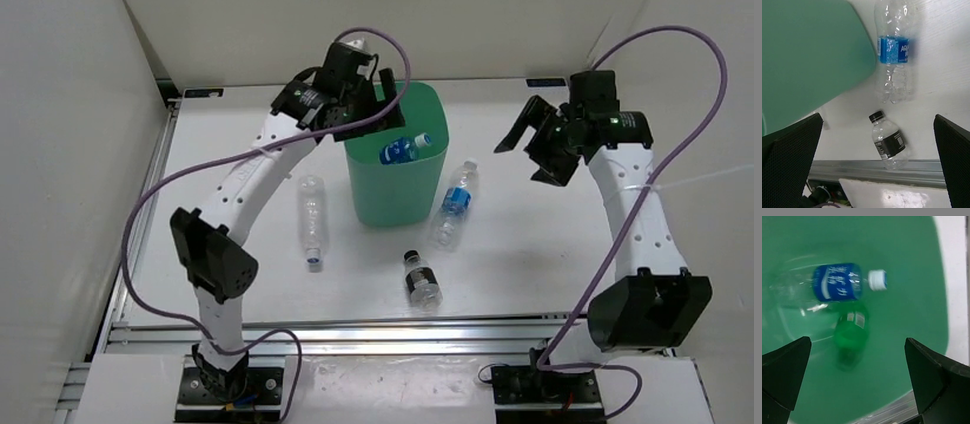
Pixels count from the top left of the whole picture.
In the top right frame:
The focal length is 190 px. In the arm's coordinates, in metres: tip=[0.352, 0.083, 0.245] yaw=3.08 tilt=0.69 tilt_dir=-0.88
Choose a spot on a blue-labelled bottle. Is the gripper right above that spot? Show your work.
Blue-labelled bottle: pixel (895, 49)
Going straight down, the gripper lands at: (946, 60)
Offset right in the image ≈ -0.075 m
Offset up in the image ≈ 0.019 m
Image right, in the arm's axes = (cos(yaw), sin(yaw)) = (cos(3.08), sin(3.08)) = (-0.998, 0.062)
Image up, in the arm's axes = (-sin(yaw), cos(yaw)) = (-0.062, -0.998)
Move = offset right × image right + offset up × image up = -0.075 × (-0.998, 0.062) + 0.019 × (-0.062, -0.998) = (0.074, -0.024) m
Target = tip + move = (0.352, 0.083) + (0.074, -0.024) = (0.426, 0.059) m
Length of the move = √(0.074² + (-0.024)²) = 0.078 m
Lined up (within 0.02 m)? 0.078 ≥ 0.02, so no
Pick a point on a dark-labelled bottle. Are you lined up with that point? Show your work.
Dark-labelled bottle: pixel (888, 141)
Going straight down, the gripper lands at: (946, 60)
Offset right in the image ≈ -0.090 m
Offset up in the image ≈ -0.180 m
Image right, in the arm's axes = (cos(yaw), sin(yaw)) = (cos(3.08), sin(3.08)) = (-0.998, 0.062)
Image up, in the arm's axes = (-sin(yaw), cos(yaw)) = (-0.062, -0.998)
Move = offset right × image right + offset up × image up = -0.090 × (-0.998, 0.062) + (-0.180) × (-0.062, -0.998) = (0.101, 0.174) m
Target = tip + move = (0.352, 0.083) + (0.101, 0.174) = (0.453, 0.257) m
Length of the move = √(0.101² + 0.174²) = 0.201 m
Lined up (within 0.02 m)? 0.201 ≥ 0.02, so no
